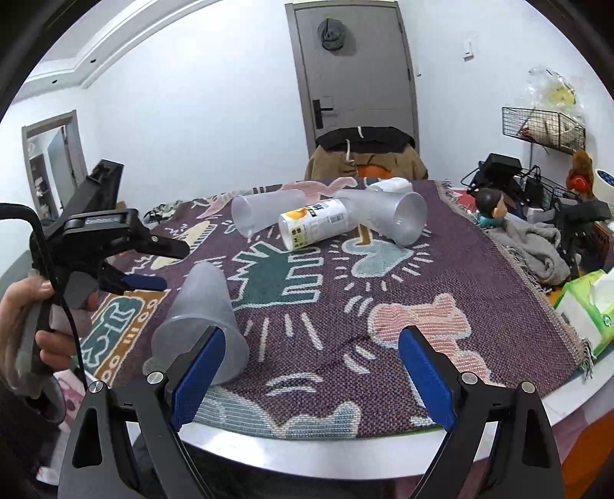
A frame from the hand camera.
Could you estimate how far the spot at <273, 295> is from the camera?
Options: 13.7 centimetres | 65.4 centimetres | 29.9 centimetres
29.9 centimetres
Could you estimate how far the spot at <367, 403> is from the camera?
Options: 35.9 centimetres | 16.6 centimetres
16.6 centimetres
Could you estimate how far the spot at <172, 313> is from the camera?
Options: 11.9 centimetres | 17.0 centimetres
17.0 centimetres
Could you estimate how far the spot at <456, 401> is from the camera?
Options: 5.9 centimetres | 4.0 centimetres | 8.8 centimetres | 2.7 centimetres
5.9 centimetres
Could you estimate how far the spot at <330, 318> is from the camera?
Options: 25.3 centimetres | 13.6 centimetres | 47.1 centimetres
25.3 centimetres
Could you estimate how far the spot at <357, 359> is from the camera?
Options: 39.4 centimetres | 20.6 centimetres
20.6 centimetres
